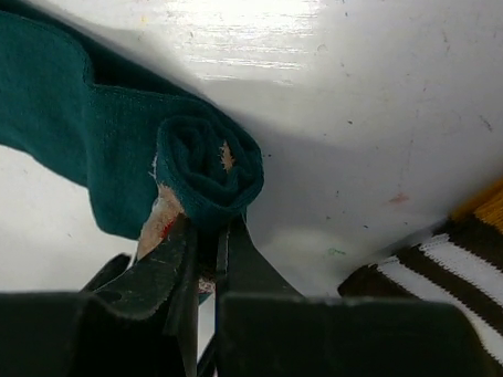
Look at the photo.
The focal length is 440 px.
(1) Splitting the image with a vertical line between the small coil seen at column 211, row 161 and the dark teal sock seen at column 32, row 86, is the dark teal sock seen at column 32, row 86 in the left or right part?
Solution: Left.
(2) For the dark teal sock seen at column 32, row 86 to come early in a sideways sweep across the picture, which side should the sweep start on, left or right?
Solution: Left.
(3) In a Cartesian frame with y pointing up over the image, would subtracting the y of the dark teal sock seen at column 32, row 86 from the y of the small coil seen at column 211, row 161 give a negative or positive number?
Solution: Negative.
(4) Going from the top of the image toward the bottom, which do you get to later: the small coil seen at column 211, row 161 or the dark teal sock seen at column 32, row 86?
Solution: The small coil.
